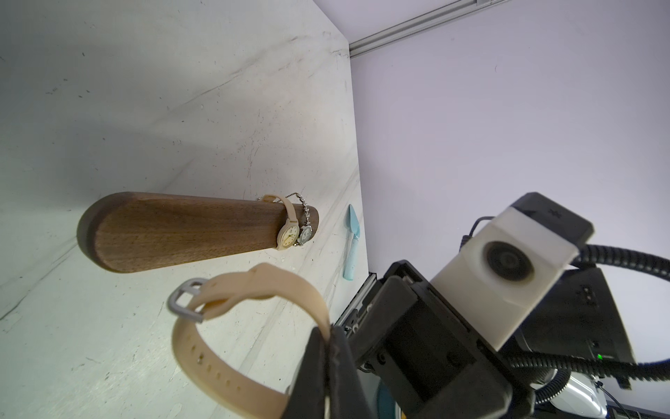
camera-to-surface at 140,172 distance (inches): 9.0
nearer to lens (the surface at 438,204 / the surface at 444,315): surface at 444,315
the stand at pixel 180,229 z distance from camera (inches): 6.9
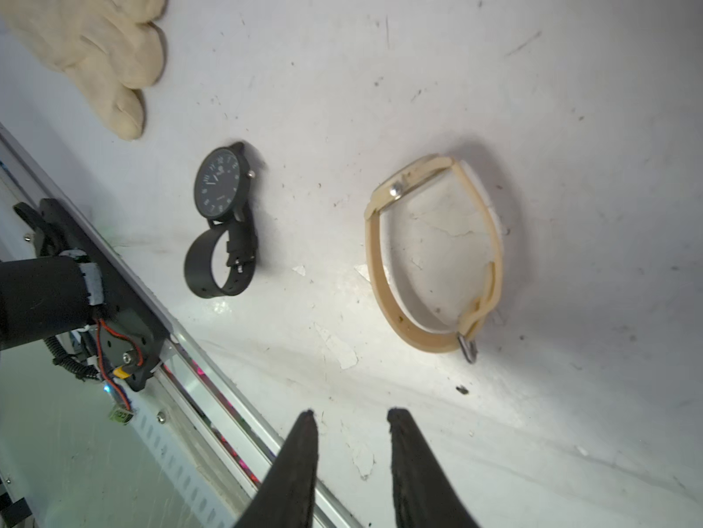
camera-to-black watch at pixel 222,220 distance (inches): 6.6
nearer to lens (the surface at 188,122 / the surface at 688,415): surface at 688,415
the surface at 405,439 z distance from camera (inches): 3.1
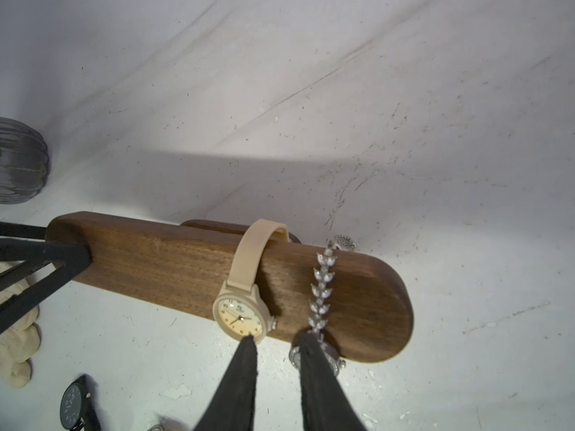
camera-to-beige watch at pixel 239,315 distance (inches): 5.0
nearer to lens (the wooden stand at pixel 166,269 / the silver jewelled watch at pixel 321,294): silver jewelled watch
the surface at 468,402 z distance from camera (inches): 7.1
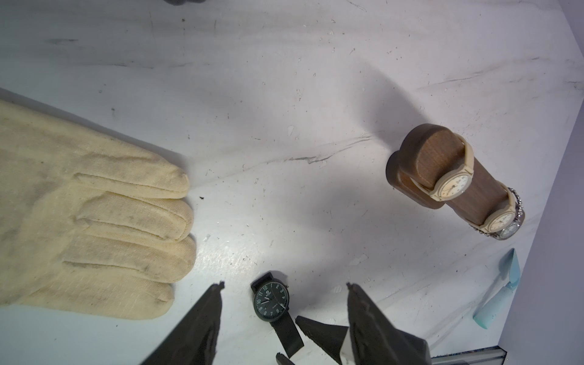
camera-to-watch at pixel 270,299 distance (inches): 8.8
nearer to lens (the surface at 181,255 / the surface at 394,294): surface at 181,255
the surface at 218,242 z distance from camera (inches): 8.1
